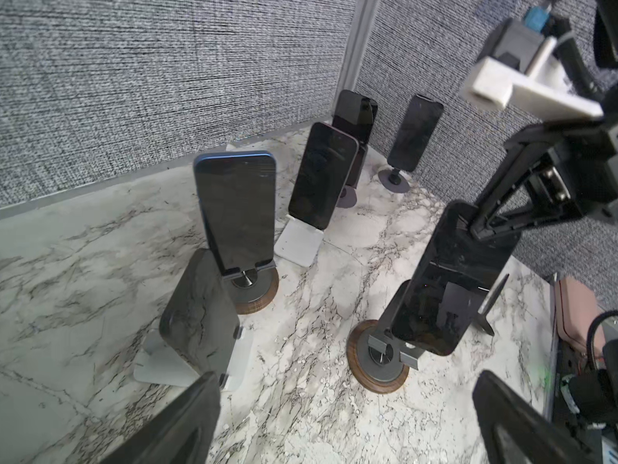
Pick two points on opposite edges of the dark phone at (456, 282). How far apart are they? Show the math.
Physical size ≈ 7.0 cm
Edge pixels: (418, 263), (484, 297)
Apparent size = √((484 - 418)² + (297 - 263)²) = 74 px
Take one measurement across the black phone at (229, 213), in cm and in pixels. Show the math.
Physical size ≈ 7.0 cm
Edge pixels: (202, 214), (274, 212)
Apparent size = √((274 - 202)² + (214 - 212)²) = 72 px
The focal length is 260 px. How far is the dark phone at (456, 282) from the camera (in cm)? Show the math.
Depth = focal length · physical size / apparent size = 260 · 7.0 / 74 = 24.6 cm
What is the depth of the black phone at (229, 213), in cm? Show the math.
Depth = focal length · physical size / apparent size = 260 · 7.0 / 72 = 25.3 cm
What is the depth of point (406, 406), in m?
0.341
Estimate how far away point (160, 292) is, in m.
0.331
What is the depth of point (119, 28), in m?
0.349
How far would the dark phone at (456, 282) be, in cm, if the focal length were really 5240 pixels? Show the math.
Depth = focal length · physical size / apparent size = 5240 · 7.0 / 74 = 495.7 cm
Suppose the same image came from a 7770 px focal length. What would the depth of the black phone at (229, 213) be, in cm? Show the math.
Depth = focal length · physical size / apparent size = 7770 · 7.0 / 72 = 755.4 cm
